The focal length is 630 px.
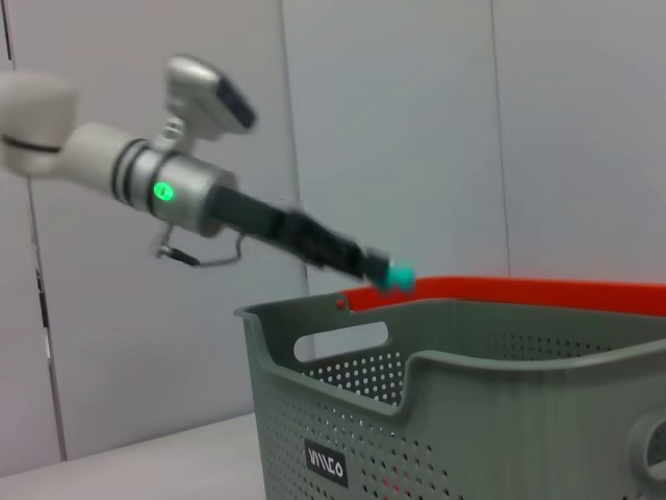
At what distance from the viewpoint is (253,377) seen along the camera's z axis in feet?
1.800

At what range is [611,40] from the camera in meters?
0.510

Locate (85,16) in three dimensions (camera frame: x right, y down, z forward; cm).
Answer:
(-32.1, -29.8, 80.6)

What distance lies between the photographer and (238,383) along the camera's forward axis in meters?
0.912

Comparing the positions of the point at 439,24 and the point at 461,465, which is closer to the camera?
the point at 461,465

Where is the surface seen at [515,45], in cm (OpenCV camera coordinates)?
(16.5, -19.3, 59.5)

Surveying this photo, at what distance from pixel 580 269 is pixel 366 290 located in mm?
210

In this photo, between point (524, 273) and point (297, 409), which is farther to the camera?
point (524, 273)

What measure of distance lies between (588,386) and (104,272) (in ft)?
2.223

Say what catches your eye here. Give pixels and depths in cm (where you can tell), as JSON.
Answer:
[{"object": "storage bin", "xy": [458, 417], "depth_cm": 31.3}, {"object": "teal block", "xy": [399, 278]}]

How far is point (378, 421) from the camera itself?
36.9 cm

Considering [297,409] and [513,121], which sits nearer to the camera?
[297,409]

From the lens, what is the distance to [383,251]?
794mm

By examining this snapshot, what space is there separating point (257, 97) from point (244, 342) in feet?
1.171

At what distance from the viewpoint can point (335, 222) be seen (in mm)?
878

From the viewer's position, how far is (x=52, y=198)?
31.10 inches

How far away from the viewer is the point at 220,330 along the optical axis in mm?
898

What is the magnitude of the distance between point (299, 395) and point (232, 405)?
483 millimetres
